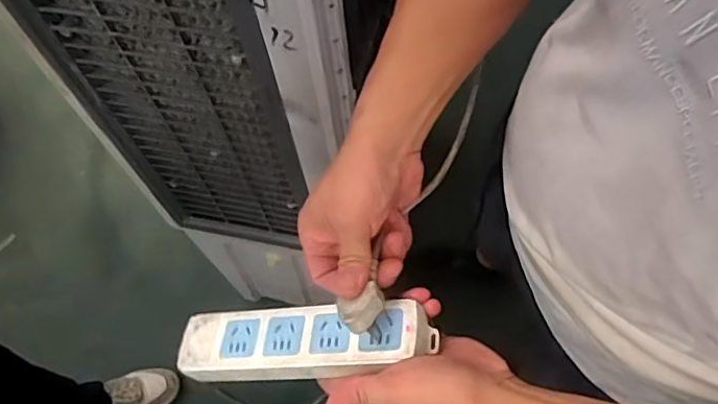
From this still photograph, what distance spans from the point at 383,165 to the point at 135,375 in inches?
47.70

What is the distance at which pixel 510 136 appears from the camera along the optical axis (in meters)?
0.454

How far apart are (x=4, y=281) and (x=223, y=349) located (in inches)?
59.54

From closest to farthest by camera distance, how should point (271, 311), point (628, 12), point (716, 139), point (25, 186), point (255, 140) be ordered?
point (716, 139)
point (628, 12)
point (271, 311)
point (255, 140)
point (25, 186)

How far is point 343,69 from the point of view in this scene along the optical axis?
62.7 cm

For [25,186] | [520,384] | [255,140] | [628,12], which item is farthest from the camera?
[25,186]

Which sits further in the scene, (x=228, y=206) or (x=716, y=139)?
(x=228, y=206)

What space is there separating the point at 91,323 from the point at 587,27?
1330 mm

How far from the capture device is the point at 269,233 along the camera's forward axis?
98.1cm

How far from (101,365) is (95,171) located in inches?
27.03

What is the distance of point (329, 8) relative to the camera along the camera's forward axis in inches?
21.44

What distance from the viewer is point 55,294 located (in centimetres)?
173.4

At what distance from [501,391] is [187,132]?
51.7 centimetres

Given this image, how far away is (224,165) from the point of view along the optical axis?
0.816 metres

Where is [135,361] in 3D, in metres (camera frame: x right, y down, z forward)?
(-0.548, 0.391, 1.441)

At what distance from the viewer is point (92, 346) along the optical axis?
1.389 meters

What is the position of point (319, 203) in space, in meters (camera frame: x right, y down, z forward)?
(-0.030, 0.001, 0.452)

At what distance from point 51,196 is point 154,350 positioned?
751 mm

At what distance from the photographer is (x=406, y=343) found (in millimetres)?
437

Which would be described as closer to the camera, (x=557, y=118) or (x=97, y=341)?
(x=557, y=118)

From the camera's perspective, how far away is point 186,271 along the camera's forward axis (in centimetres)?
137.4

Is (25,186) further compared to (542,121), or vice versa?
(25,186)

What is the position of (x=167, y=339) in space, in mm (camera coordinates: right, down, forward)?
(-465, 335, 1432)
